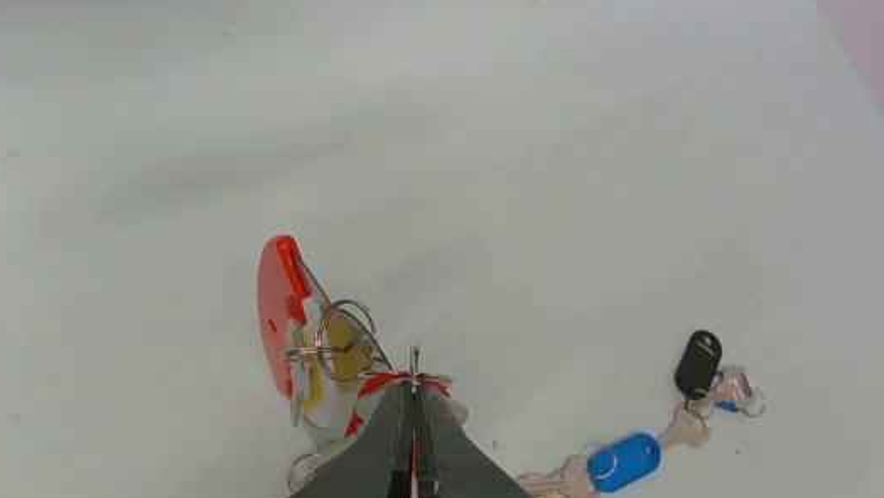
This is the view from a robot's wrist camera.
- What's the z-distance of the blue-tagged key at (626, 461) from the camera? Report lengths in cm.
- about 35.3cm
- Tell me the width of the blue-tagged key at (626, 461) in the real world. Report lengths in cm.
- about 2.2cm
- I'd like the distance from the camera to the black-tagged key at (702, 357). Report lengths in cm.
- about 39.2cm
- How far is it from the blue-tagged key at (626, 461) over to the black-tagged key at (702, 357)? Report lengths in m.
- about 0.088m
